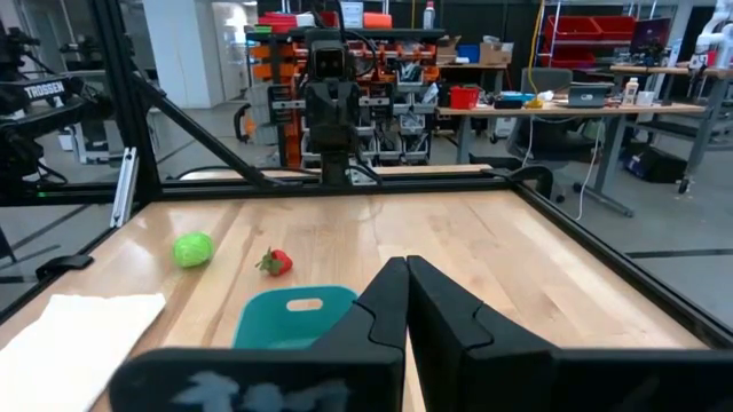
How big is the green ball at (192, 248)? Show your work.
True size ~ 4.8 cm
Opposite edges: (189, 232), (196, 267)
Size in the image = sqrt((196 - 189)**2 + (267 - 232)**2) = 36 px
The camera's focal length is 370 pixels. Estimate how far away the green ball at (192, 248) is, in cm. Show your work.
Depth = focal length * true size / size in the image = 370 * 4.8 / 36 = 49.3 cm
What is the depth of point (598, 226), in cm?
264.6
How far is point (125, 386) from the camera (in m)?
0.035
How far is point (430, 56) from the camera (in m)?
2.161
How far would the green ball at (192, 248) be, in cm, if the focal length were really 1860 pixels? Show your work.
Depth = focal length * true size / size in the image = 1860 * 4.8 / 36 = 248.0 cm
